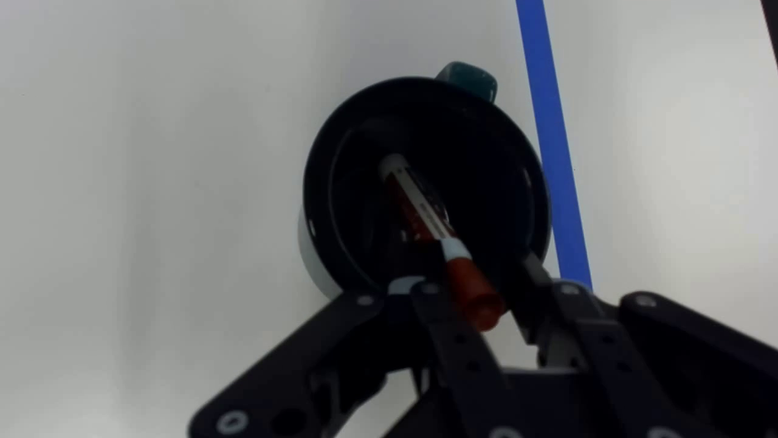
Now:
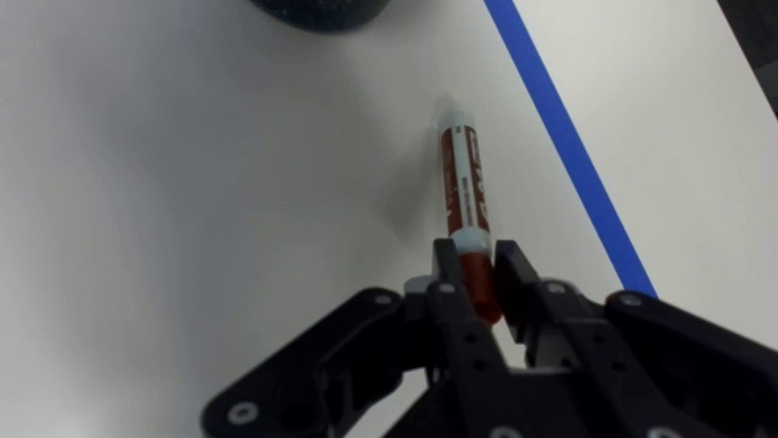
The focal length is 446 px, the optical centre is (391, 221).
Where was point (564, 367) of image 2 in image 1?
on the gripper
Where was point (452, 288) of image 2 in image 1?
on the gripper
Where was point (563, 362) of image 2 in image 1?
on the gripper
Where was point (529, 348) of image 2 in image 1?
on the gripper
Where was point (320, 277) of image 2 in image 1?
out of view
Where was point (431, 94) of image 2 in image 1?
hidden
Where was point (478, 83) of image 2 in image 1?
hidden
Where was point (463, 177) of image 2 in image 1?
moved
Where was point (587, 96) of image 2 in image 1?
hidden
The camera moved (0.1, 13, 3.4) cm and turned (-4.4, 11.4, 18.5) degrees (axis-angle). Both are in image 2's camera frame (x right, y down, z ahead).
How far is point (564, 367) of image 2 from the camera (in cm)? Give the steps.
Match in image 1: it moves with the camera, so can't triangulate
Depth by eye ≈ 9.7 cm
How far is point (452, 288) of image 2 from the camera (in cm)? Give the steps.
Match in image 1: it moves with the camera, so can't triangulate
Depth by eye ≈ 12.7 cm
